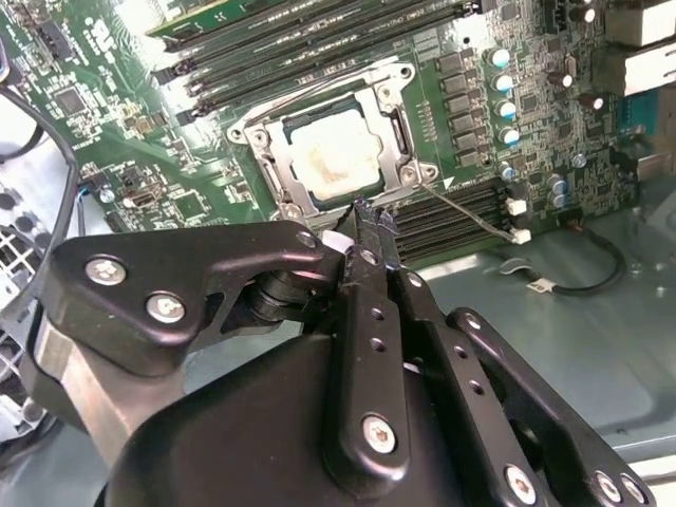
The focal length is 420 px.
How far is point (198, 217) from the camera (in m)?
0.251
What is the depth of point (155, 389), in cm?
6.8
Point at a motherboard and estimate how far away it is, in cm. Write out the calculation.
Location: (226, 111)
Opposite edges: (62, 133), (640, 133)
Size in the image = 640 - 62 = 578 px
Real size ~ 31.1 cm
Distance from the camera = focal length * real size / size in the image = 420 * 31.1 / 578 = 22.6 cm
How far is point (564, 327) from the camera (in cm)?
20.3
